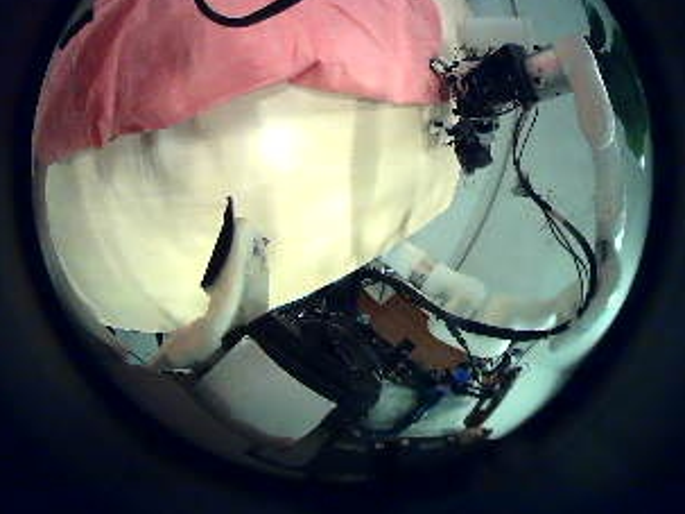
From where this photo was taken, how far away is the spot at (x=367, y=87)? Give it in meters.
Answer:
That's 0.132 m.
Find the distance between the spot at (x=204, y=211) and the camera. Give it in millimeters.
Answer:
Looks like 145 mm.
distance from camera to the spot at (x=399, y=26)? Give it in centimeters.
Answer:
The spot at (x=399, y=26) sits about 7.5 cm away.
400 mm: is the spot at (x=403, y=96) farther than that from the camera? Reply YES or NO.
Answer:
NO
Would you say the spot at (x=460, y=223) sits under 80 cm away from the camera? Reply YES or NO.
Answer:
NO
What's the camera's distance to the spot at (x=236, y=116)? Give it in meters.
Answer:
Somewhere near 0.097 m.
